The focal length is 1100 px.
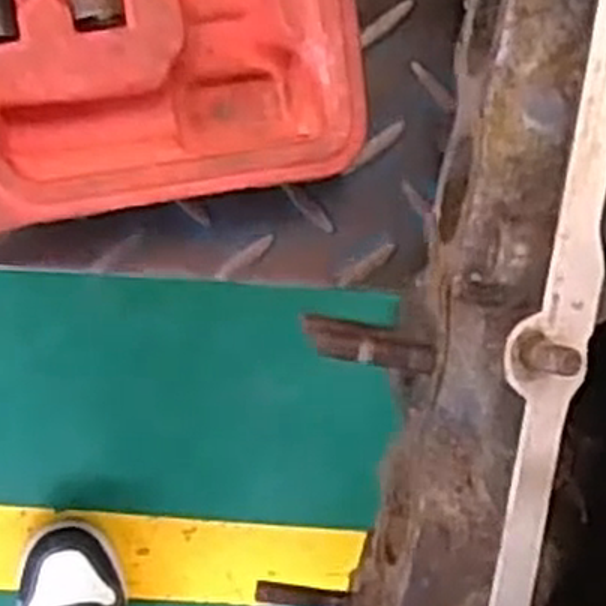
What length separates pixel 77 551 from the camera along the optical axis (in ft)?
3.316

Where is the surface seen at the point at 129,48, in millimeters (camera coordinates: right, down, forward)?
(-50, -73, 318)

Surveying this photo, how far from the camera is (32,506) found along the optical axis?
1050 mm

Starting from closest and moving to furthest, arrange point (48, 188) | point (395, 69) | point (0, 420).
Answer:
point (48, 188)
point (395, 69)
point (0, 420)

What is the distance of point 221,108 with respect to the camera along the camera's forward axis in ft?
1.141

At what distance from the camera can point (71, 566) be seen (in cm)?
100.2

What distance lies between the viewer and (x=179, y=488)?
107.5 cm

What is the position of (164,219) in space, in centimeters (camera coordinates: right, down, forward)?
(-4.4, -2.6, 35.2)

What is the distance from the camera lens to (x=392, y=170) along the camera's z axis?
360mm

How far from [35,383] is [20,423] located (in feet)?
0.144

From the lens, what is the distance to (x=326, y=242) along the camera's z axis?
14.04 inches

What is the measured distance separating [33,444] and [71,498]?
66 mm

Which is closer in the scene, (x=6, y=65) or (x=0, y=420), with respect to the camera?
(x=6, y=65)

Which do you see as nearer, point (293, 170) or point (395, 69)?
point (293, 170)

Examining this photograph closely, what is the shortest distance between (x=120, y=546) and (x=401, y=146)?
761 millimetres

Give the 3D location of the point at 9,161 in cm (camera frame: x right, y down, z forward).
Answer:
(-8.4, -4.0, 31.5)

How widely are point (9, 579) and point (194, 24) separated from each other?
2.705ft

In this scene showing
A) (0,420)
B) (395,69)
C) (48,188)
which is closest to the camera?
(48,188)

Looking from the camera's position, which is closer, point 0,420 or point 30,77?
point 30,77

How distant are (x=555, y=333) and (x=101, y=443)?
88.6 cm

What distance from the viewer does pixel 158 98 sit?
0.338 metres

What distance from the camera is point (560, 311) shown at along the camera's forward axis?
8.98 inches

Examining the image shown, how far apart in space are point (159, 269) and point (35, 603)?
2.419ft
